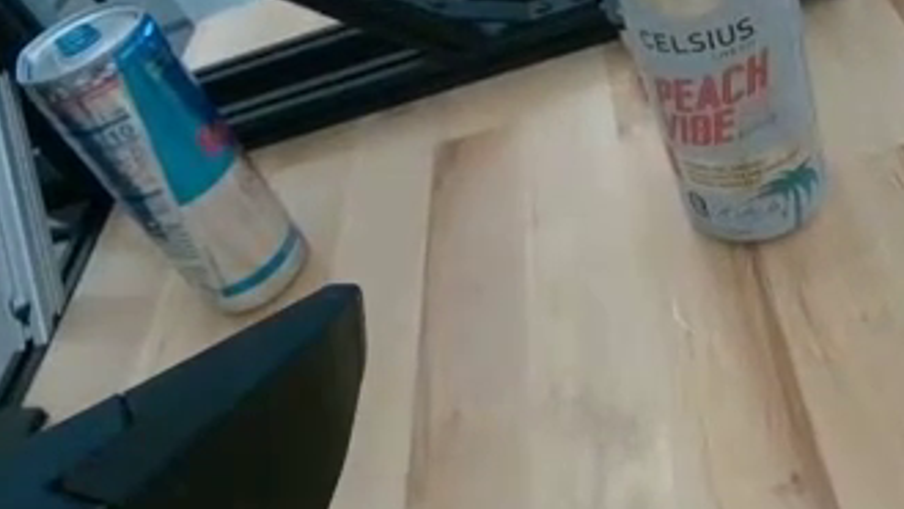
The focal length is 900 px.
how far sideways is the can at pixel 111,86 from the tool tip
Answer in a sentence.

The left/right displacement of the can at pixel 111,86 relative to the tool tip is 18.0 cm to the left.

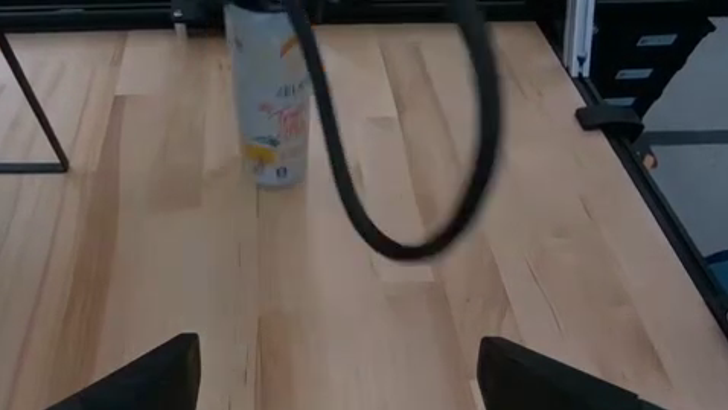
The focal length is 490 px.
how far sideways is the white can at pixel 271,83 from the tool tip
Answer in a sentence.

The left/right displacement of the white can at pixel 271,83 relative to the tool tip is 3.5 cm to the left.

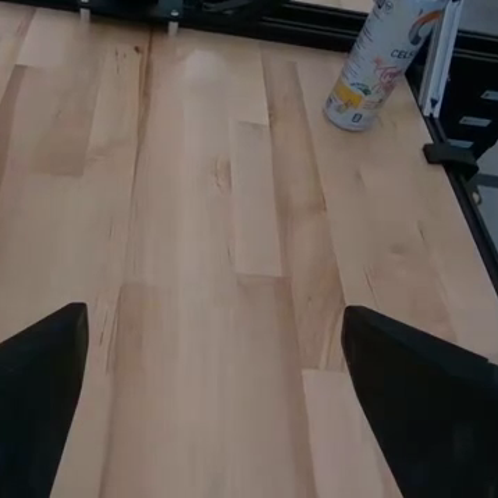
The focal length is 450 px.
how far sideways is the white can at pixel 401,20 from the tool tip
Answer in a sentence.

The left/right displacement of the white can at pixel 401,20 relative to the tool tip is 17.8 cm to the right.

